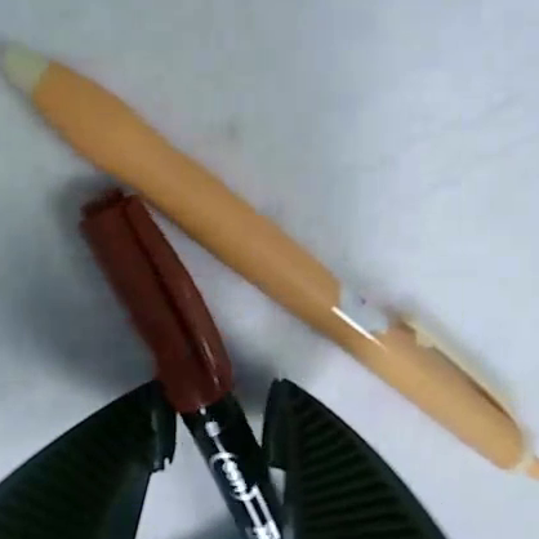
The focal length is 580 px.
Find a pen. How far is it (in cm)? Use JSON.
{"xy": [92, 117], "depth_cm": 10.5}
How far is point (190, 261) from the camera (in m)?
0.128
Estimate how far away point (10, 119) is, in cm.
10.6
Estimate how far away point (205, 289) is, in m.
0.130
